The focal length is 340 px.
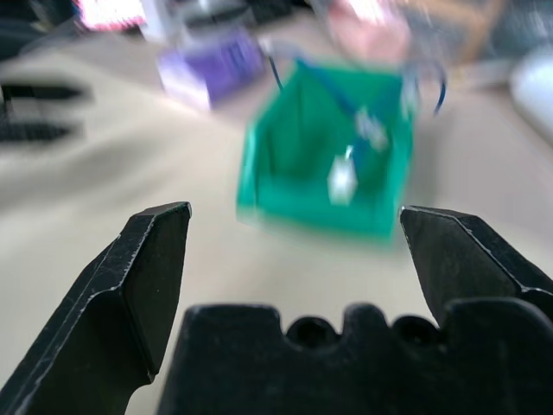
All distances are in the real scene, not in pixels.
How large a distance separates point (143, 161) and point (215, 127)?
0.089m

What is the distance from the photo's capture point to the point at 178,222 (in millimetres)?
92

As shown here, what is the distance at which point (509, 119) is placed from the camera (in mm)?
346

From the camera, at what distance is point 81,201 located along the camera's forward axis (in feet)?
1.033

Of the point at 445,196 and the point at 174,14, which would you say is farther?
the point at 174,14

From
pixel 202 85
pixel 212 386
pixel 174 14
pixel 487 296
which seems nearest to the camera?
pixel 212 386

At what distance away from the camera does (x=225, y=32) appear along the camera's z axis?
1.436 feet

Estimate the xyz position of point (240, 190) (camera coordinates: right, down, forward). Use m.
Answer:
(-0.023, -0.012, 0.262)

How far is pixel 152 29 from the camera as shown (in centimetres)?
59.5

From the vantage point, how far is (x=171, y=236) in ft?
0.277

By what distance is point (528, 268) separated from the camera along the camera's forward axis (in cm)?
6.2

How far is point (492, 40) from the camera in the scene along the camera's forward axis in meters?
0.377

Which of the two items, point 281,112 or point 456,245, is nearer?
point 456,245

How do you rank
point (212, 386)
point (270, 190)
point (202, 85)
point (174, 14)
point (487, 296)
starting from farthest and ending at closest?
point (174, 14), point (202, 85), point (270, 190), point (487, 296), point (212, 386)

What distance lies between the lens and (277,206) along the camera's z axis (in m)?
0.262

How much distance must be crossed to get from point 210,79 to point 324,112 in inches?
6.30

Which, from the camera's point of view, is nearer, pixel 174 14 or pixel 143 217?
pixel 143 217

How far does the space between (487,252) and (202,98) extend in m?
0.412

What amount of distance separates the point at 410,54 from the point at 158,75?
35.2cm

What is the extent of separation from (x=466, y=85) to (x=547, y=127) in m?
0.114

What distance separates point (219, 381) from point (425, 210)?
0.072 metres

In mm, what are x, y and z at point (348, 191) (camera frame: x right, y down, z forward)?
(57, -11, 254)

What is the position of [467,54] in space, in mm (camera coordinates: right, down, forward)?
(230, -179, 398)
